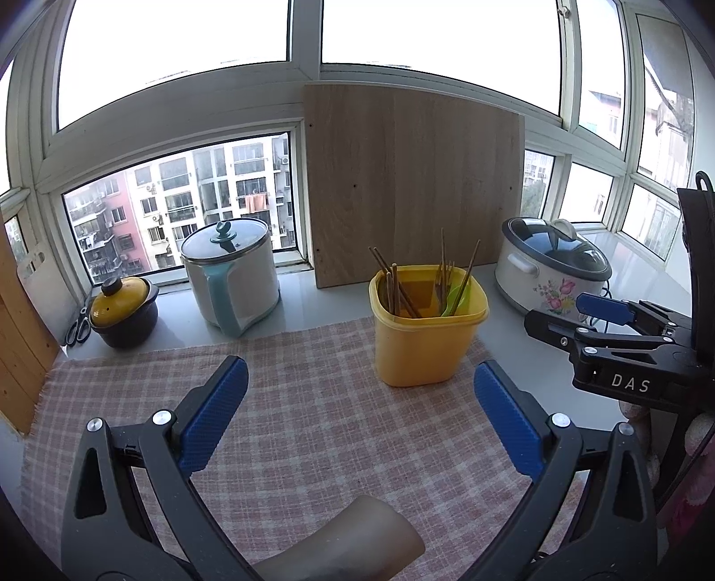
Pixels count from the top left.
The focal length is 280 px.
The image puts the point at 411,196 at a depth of 54.5 cm.
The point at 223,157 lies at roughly 49.9 cm from the camera.
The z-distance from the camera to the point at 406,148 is 49.8 cm.
